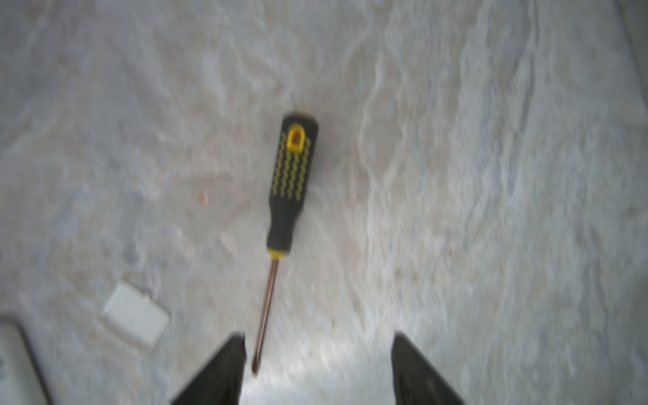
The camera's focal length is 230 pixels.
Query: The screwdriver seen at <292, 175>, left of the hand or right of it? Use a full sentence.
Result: From the hand's current position, the screwdriver seen at <292, 175> is to the left.
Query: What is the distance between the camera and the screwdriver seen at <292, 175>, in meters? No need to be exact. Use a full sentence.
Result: In this image, the depth of the screwdriver seen at <292, 175> is roughly 0.15 m.
